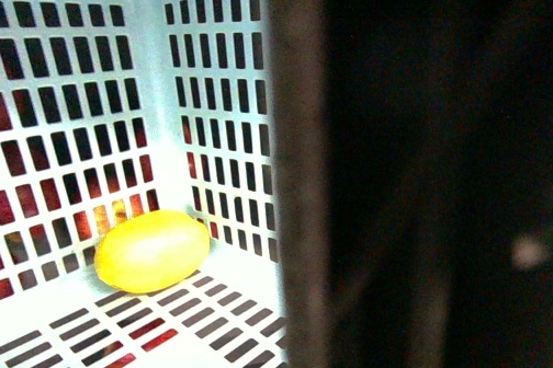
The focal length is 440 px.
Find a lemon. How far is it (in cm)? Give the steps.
Position in the image: (153, 252)
Opposite edges: (94, 266), (210, 237)
Apparent size = √((210 - 94)² + (266 - 237)²) = 120 px
Physical size ≈ 8.4 cm
Depth = focal length · physical size / apparent size = 440 · 8.4 / 120 = 30.8 cm
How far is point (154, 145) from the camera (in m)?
0.327
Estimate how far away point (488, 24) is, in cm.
7.3
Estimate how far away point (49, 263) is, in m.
0.296
